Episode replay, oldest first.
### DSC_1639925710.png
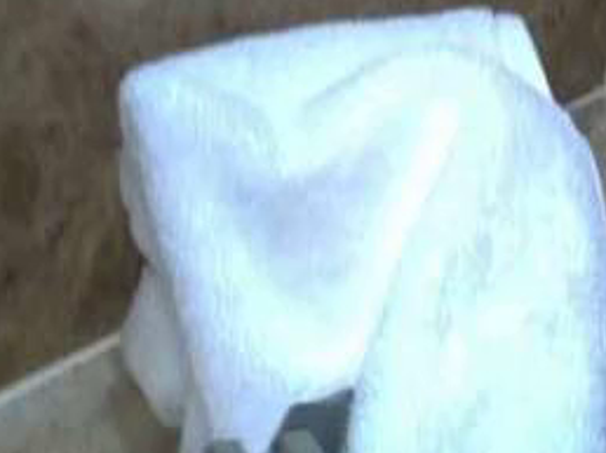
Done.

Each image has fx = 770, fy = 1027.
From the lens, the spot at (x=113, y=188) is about 29 centimeters away.
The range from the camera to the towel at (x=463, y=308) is 20 centimeters.
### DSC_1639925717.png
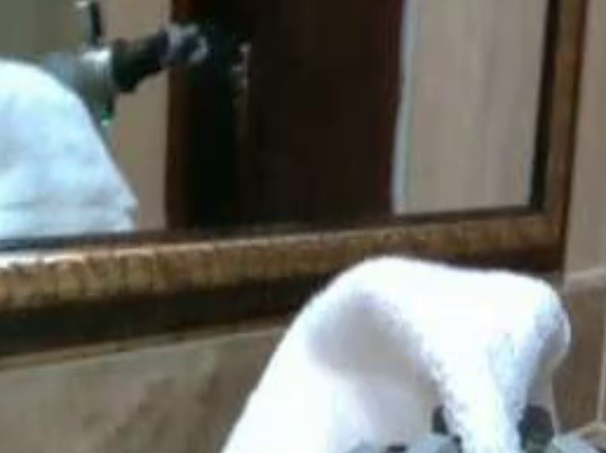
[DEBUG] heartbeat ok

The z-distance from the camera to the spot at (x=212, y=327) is 53 centimeters.
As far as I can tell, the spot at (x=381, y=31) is 109 centimeters from the camera.
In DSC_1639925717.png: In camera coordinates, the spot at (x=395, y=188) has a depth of 100 centimeters.
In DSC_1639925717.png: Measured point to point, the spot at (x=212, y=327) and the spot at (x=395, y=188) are 51 centimeters apart.
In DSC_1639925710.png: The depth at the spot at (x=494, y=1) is 38 centimeters.
